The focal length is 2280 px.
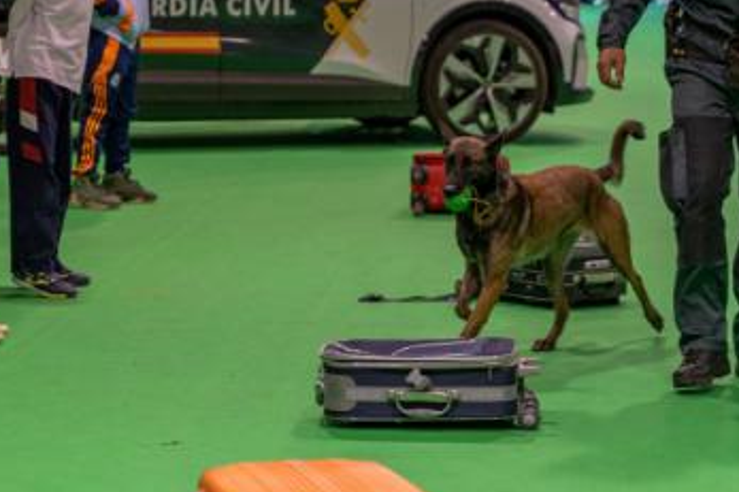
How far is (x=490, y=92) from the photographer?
49.1 feet

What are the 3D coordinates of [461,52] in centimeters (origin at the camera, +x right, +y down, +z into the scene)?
(60, -126, 1485)

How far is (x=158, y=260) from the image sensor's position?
35.0 feet

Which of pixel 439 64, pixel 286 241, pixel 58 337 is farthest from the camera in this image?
pixel 439 64

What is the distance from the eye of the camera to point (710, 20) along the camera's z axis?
303 inches

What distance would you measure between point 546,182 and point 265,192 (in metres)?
4.92

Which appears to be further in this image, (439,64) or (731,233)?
(439,64)

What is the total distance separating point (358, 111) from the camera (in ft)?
49.4

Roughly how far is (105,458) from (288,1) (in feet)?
26.9

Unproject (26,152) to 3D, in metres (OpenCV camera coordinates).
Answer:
(-1.43, -0.39, 9.61)

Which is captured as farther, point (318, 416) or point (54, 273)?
point (54, 273)

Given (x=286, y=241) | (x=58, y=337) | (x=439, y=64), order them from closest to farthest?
(x=58, y=337), (x=286, y=241), (x=439, y=64)

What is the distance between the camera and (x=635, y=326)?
29.5 ft

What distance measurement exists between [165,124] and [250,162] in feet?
8.68

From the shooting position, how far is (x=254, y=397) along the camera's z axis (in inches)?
303

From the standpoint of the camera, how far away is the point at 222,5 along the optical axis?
1466 centimetres

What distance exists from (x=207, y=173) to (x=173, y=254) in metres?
3.18

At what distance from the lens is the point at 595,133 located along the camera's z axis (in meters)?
16.2

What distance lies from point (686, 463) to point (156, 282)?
3.88m

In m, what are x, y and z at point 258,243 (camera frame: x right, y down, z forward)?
(-0.54, -0.01, 11.15)

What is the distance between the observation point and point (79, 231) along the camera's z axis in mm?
11633

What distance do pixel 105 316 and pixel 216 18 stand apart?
5676 millimetres
